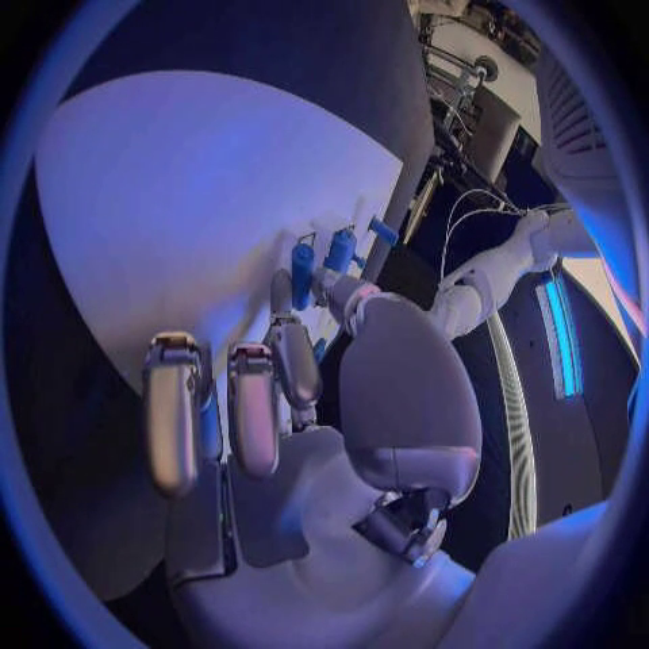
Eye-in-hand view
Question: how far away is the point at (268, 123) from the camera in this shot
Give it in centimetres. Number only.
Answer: 6.2

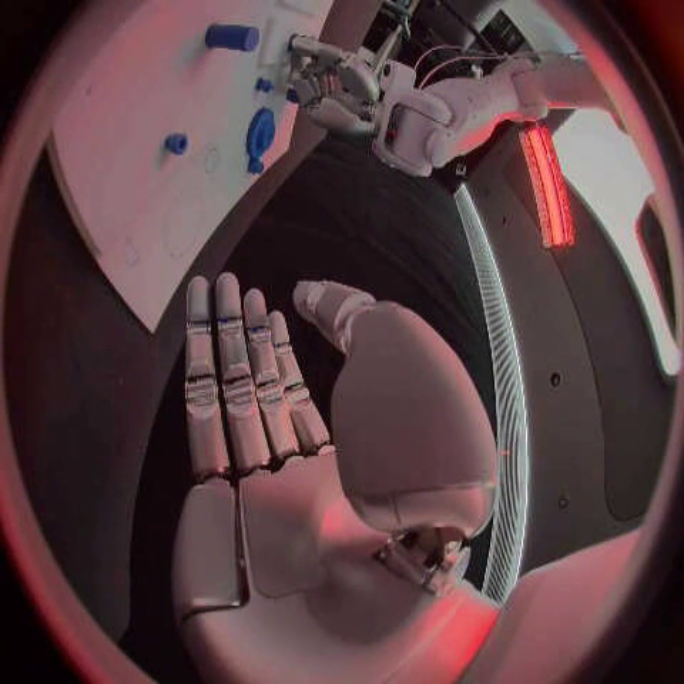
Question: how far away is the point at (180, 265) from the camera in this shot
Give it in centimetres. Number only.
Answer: 17.9

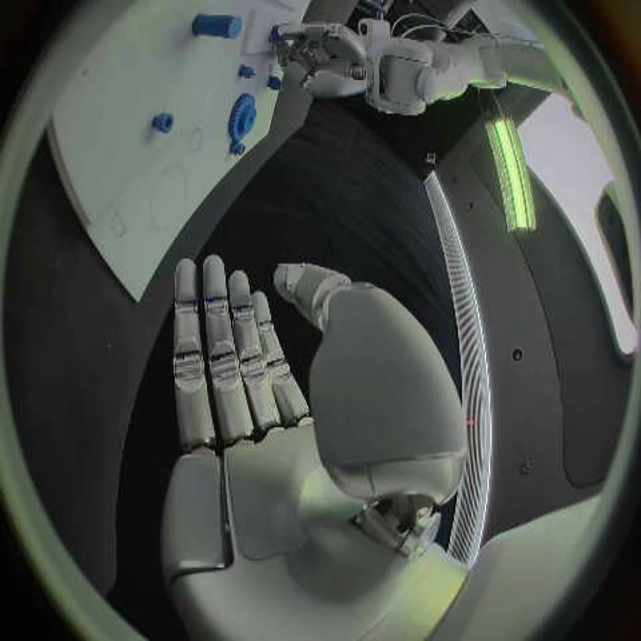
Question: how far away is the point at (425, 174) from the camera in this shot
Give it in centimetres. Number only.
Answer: 246.9

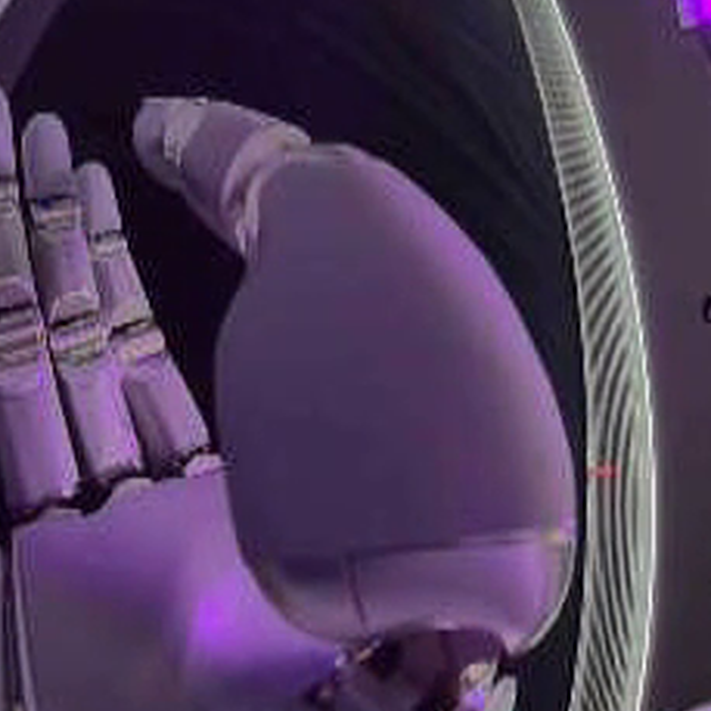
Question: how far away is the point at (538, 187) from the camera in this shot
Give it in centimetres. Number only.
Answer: 171.5

